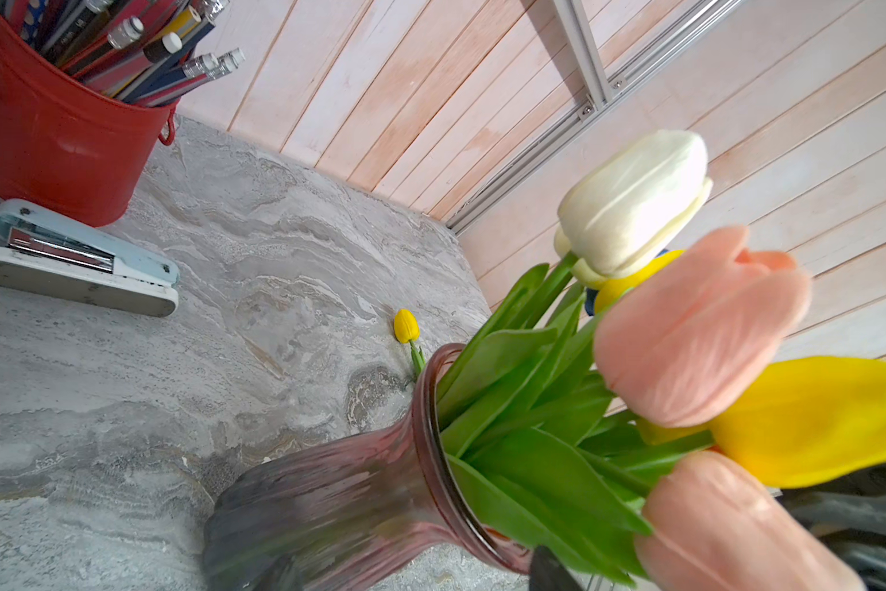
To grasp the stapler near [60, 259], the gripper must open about 5 centimeters.
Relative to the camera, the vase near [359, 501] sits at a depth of 19 centimeters.
